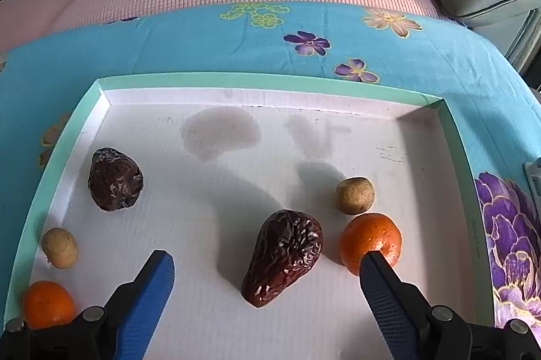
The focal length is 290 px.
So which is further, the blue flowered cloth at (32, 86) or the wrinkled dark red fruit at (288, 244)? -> The blue flowered cloth is more distant.
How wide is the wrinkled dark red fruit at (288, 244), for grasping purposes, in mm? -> That'd be about 30 millimetres.
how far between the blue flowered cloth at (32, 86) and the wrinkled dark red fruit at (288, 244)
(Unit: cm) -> ~35.1 centimetres
